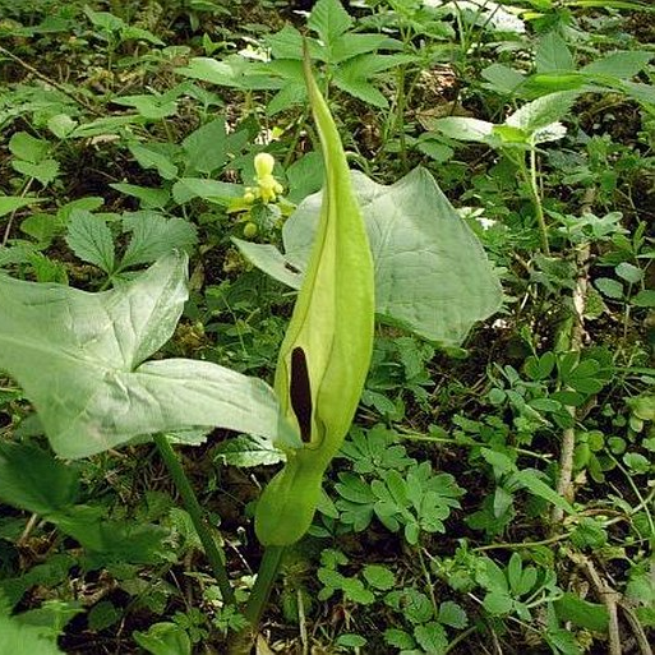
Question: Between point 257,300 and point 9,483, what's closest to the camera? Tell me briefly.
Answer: Closer: point 9,483

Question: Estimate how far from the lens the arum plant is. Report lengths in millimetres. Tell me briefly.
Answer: 561 mm, roughly.

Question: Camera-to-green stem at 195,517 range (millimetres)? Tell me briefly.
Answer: I'd say 612 mm.

